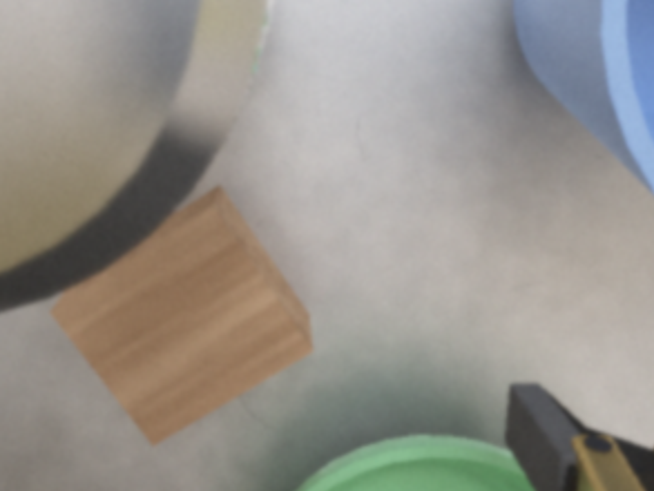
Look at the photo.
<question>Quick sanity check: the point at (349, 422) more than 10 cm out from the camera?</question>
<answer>Yes</answer>
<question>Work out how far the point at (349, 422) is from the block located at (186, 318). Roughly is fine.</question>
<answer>About 6 cm</answer>
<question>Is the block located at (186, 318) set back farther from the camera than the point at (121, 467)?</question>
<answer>No</answer>
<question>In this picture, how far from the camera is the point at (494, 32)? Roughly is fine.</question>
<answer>About 18 cm</answer>
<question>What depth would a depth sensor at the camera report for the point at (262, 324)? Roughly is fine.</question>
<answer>About 17 cm</answer>
